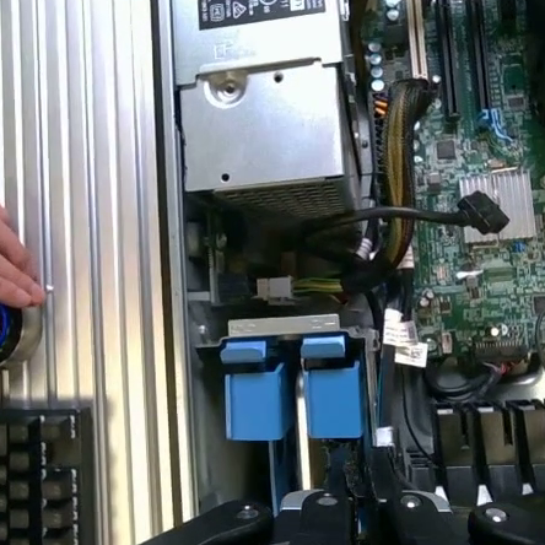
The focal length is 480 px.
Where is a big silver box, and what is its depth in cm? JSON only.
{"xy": [260, 85], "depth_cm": 18.7}
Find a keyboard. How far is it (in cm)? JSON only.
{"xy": [9, 471], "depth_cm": 33.7}
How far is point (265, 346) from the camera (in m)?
0.193
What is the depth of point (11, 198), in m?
0.390
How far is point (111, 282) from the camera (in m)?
0.374
